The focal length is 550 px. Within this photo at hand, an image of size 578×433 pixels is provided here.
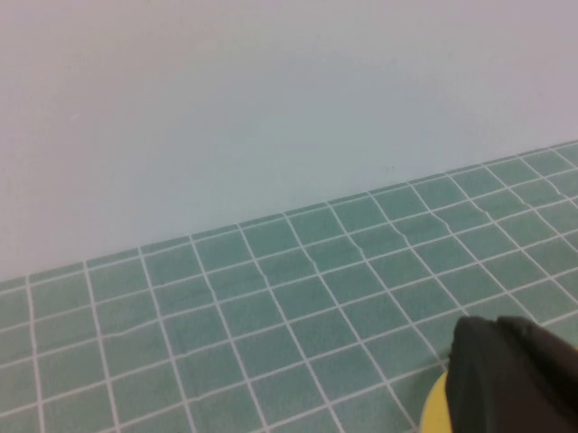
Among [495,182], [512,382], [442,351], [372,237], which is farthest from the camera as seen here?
[495,182]

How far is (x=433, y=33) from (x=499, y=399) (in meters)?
0.464

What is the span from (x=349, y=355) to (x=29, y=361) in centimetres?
24.7

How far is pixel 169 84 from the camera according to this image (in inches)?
16.59

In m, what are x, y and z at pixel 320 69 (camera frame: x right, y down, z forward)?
(0.031, -0.133, 0.466)

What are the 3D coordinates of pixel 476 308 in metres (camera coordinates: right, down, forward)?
(0.164, 0.072, 0.468)

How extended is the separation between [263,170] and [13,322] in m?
0.249

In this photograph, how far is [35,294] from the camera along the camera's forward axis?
475mm

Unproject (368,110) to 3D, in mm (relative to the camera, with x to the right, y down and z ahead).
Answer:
(80, -108, 519)

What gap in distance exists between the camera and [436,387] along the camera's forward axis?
1.318 feet

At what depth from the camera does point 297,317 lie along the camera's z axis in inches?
18.13

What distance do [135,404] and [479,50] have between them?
1.421 ft

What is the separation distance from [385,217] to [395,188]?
0.169 feet

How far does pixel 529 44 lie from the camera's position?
54.2 centimetres

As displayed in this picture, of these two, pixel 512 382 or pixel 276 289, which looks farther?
pixel 276 289

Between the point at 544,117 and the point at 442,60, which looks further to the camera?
the point at 544,117

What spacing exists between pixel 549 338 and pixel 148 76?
367 mm

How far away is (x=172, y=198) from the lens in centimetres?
49.8

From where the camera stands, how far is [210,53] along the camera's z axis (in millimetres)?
418

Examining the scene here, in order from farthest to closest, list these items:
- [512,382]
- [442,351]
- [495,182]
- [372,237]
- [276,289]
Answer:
[495,182] → [372,237] → [276,289] → [442,351] → [512,382]

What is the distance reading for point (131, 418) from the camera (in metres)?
0.389

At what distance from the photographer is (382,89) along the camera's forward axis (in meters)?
0.509

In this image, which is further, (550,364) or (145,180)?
(145,180)
